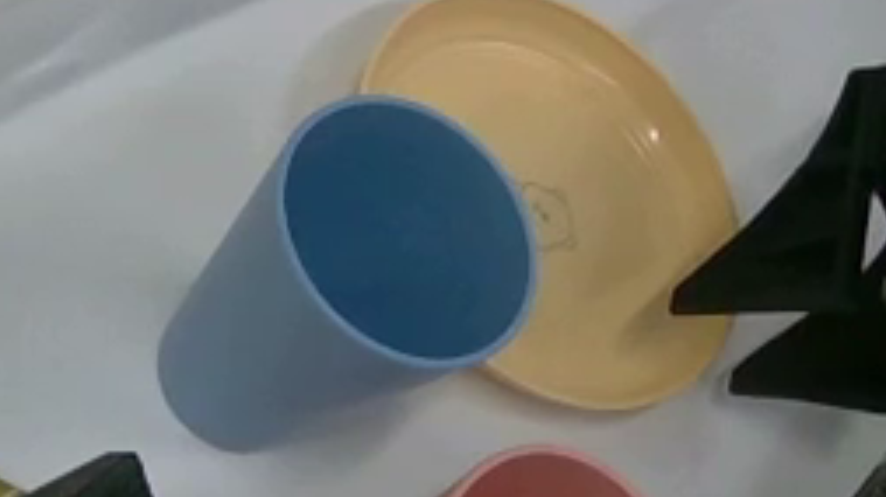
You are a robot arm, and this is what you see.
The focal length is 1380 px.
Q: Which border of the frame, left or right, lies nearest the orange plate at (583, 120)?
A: right
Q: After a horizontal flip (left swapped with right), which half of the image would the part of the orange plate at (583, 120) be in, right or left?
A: left
